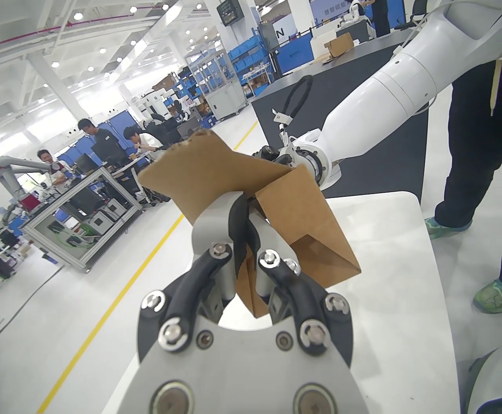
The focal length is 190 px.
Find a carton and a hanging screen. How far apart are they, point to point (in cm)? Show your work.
Carton: pixel (306, 220), depth: about 11.5 cm
Hanging screen: pixel (228, 9), depth: about 467.1 cm
Difference in the image plane: about 537.4 cm
Depth difference = 467.1 - 11.5 = 455.6 cm
Straight-line distance = sqrt(difference in the image plane^2 + depth difference^2) = sqrt(537.4^2 + 455.6^2) = 704.5 cm
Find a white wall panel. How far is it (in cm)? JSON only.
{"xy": [283, 37], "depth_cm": 542.6}
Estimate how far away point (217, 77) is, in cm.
489.0
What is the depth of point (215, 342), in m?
0.06
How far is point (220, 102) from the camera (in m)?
5.16
